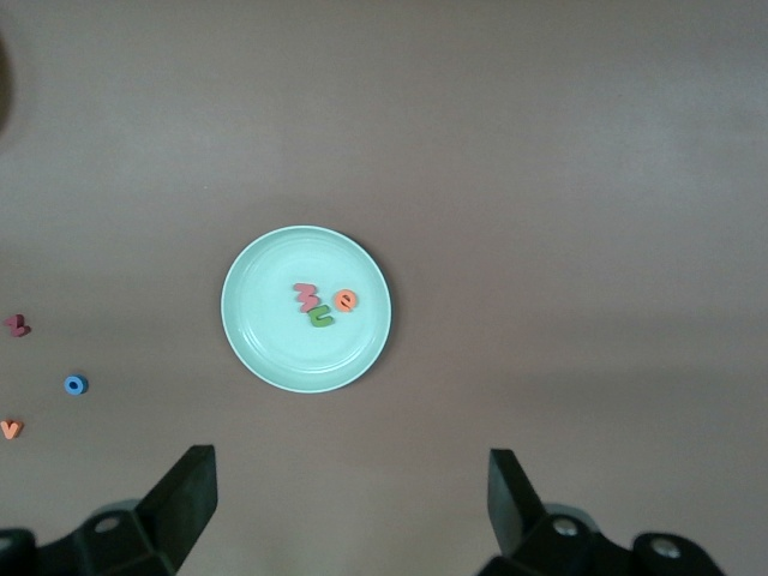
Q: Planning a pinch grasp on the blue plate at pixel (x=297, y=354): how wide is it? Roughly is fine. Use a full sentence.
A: The estimated width of the blue plate at pixel (x=297, y=354) is 198 mm.
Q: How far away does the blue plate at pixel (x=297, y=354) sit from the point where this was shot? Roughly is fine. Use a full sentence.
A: In this image, the depth of the blue plate at pixel (x=297, y=354) is roughly 568 mm.
